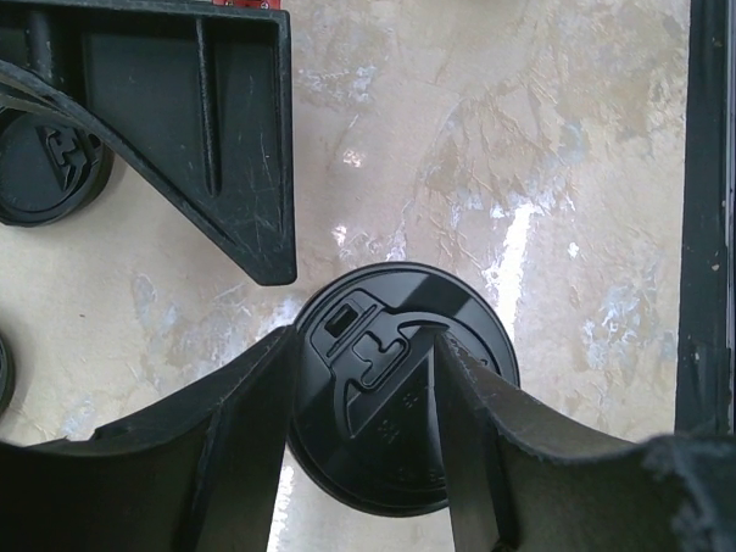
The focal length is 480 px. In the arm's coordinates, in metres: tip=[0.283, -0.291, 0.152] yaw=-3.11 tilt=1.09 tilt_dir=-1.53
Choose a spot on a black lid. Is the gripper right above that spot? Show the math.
Black lid: pixel (364, 439)
Where the gripper would land: (366, 346)
Offset right in the image ~ 0.000 m
Offset up in the image ~ -0.031 m
Image right, in the arm's axes = (cos(yaw), sin(yaw)) = (cos(-3.11), sin(-3.11)) = (-1.000, -0.032)
Image up, in the arm's axes = (-sin(yaw), cos(yaw)) = (0.032, -1.000)
Move = offset right * image right + offset up * image up = 0.000 * (-1.000, -0.032) + (-0.031) * (0.032, -1.000) = (-0.001, 0.031) m
Goal = tip + move = (0.283, -0.291) + (-0.001, 0.031) = (0.282, -0.260) m
Length of the move = sqrt((-0.001)**2 + 0.031**2) = 0.031 m
Lined up (within 0.02 m)? 0.031 >= 0.02, so no
